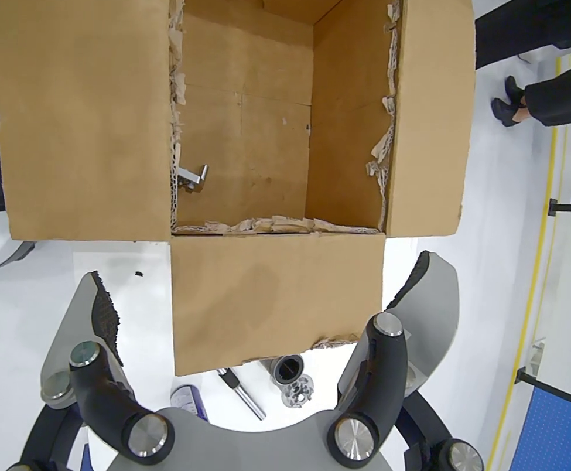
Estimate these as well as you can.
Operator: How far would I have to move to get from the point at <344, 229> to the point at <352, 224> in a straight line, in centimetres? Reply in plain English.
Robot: It's about 6.4 centimetres.
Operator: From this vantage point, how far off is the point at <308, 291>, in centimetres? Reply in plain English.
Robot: It's roughly 27.5 centimetres from the lens.
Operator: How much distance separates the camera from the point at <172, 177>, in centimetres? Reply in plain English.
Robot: Maybe 21.4 centimetres.
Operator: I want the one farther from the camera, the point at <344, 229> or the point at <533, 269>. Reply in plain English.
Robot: The point at <533, 269> is more distant.
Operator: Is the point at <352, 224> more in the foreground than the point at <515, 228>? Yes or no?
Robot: yes
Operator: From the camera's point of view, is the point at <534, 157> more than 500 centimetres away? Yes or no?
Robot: no
